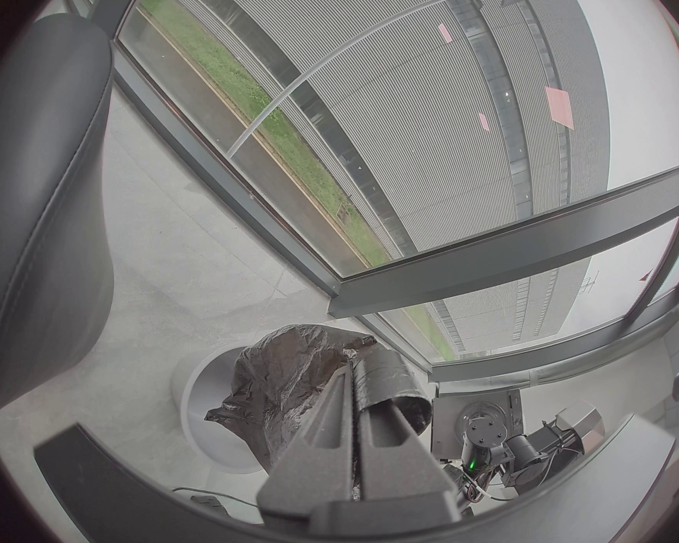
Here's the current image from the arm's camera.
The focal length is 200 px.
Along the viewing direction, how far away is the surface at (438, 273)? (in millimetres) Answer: 603
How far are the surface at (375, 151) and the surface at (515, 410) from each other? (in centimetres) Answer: 203.5
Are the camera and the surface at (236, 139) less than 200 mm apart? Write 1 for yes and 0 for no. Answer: 0
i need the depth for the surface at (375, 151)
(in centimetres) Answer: 44.6
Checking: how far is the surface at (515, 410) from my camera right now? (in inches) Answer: 41.9
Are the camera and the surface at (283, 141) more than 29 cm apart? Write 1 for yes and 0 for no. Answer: 1
